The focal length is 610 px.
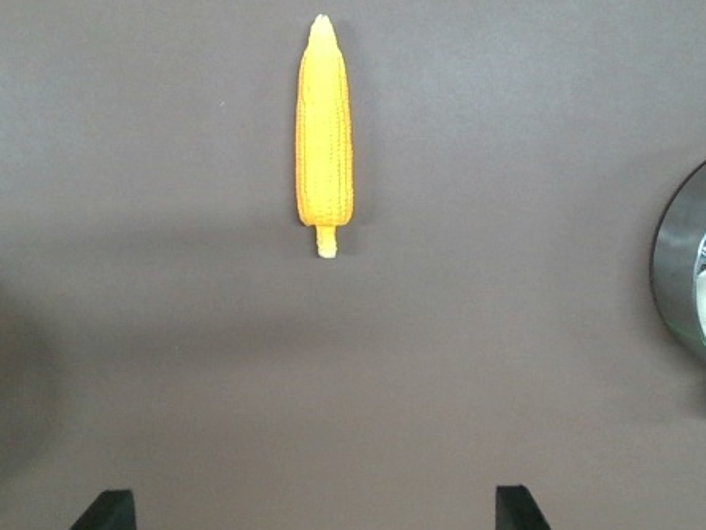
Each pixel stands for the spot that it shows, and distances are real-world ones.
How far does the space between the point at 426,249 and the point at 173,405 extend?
30.1cm

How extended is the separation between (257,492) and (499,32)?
1.676 ft

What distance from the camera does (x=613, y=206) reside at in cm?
56.9

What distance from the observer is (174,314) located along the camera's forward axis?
1.973 feet

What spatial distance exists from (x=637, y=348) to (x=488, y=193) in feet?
0.71

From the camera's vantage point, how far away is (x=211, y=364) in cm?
61.1

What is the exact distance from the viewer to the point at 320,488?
2.092 feet

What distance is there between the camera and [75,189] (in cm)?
57.8

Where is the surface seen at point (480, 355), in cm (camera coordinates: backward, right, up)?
(-60.3, 12.6, -8.9)

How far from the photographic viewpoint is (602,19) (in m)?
0.54

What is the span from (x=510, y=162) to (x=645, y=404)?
28.3cm

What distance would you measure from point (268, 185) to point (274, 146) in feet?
0.12

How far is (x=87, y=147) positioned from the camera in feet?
1.87

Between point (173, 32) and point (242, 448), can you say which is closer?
point (173, 32)

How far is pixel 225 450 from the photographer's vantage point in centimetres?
63.1

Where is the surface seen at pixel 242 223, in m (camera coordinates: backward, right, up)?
(-0.582, -0.104, 0.039)

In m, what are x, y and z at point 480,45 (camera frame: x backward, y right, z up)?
(-0.543, 0.113, 0.195)

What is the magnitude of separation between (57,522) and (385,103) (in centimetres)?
55.7

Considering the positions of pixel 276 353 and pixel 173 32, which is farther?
pixel 276 353

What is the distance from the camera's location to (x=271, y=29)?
1.788ft
